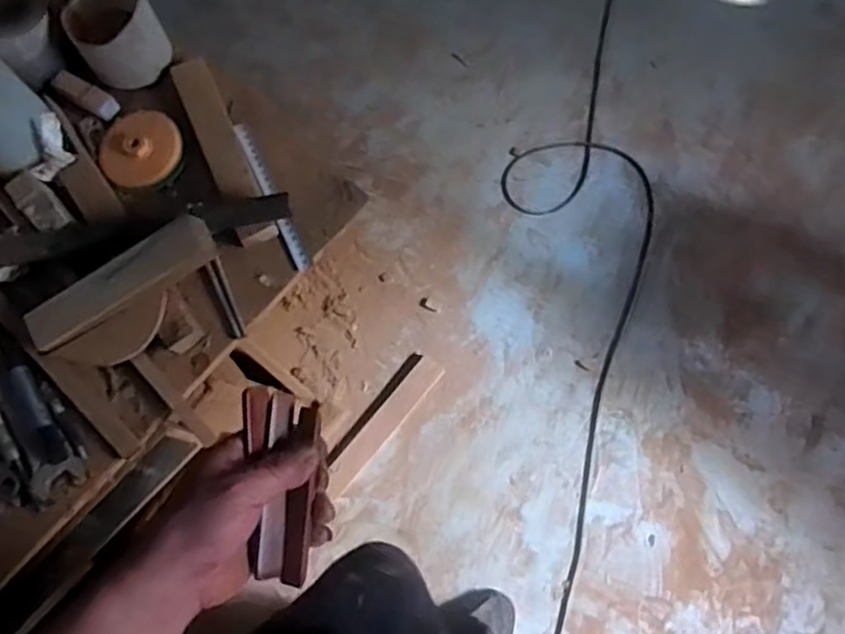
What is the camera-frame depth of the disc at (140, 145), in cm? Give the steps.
Edge pixels: (98, 149), (183, 149)
Real size across the view: about 9.6 cm
Size in the image = 183 - 98 = 85 px
Focal length: about 680 px
Distance = focal length * real size / size in the image = 680 * 9.6 / 85 = 76.8 cm
